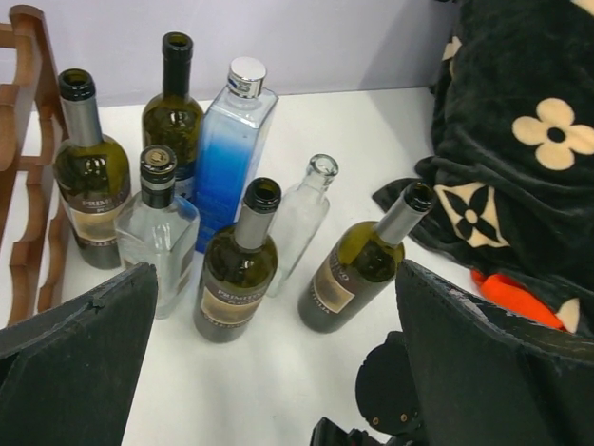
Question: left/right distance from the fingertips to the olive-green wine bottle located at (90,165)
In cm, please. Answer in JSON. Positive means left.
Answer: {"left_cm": 18.4}

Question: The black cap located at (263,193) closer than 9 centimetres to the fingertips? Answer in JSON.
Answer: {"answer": false}

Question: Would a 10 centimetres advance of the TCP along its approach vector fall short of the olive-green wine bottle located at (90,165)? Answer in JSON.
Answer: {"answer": true}

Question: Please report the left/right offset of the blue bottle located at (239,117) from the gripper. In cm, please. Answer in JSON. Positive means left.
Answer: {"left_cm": 3.5}

